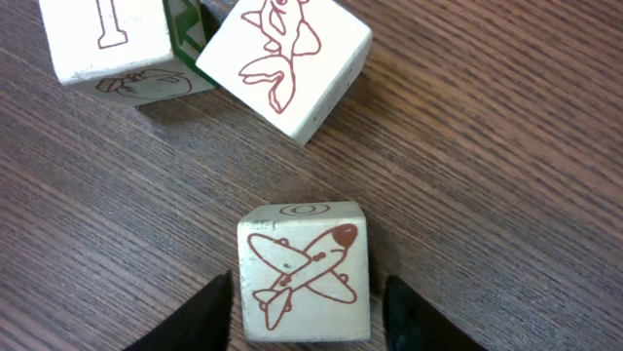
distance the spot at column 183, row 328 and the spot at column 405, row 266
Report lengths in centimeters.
6.8 cm.
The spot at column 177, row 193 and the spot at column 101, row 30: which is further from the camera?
The spot at column 177, row 193.
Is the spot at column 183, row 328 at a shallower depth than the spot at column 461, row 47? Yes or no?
Yes.
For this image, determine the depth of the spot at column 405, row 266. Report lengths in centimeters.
10.1 cm.
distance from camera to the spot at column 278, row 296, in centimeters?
7.5 cm.
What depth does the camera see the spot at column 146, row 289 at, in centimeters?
10.7 cm.
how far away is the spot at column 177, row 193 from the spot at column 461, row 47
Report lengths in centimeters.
10.3 cm.
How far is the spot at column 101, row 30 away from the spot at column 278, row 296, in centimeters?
7.6 cm.
